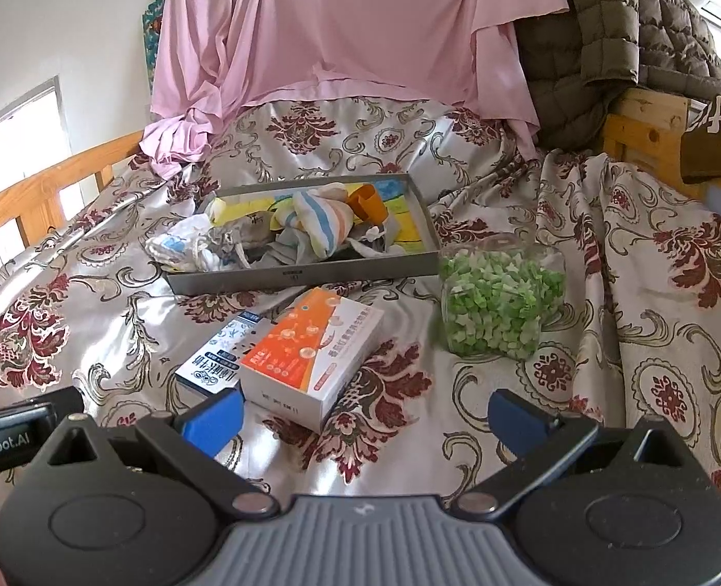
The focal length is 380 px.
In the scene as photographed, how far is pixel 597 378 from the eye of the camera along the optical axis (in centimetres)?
25.3

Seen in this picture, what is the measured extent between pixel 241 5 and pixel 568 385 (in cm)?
124.0

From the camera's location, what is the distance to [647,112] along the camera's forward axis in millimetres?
521

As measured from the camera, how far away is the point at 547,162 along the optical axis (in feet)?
2.17

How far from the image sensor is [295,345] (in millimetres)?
311

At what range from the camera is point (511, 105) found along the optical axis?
72.4 cm

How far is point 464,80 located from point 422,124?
382mm

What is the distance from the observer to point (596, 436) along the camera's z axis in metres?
0.07

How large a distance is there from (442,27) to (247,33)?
0.57 metres

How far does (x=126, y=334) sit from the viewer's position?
0.35m

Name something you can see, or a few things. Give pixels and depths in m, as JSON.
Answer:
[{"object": "striped sock", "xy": [325, 222], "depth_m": 0.444}, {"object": "blue-and-white box", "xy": [217, 359], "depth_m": 0.311}, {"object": "grey cloth", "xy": [248, 235], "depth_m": 0.490}, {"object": "grey tray", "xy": [305, 274], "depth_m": 0.455}, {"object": "brown quilted jacket", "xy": [620, 18], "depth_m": 0.460}, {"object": "orange-and-white box", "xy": [310, 354], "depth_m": 0.304}]

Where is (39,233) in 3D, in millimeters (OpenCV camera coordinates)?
(-575, -111, 502)

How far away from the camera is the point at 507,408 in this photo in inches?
4.37

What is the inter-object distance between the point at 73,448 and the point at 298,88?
942 millimetres

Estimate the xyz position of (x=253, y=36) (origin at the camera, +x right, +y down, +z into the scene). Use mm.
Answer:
(-319, -760, 922)

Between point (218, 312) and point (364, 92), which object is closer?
point (218, 312)

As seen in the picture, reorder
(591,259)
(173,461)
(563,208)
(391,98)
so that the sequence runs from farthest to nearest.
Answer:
(391,98) > (563,208) > (591,259) > (173,461)

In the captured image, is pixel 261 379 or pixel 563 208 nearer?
pixel 261 379
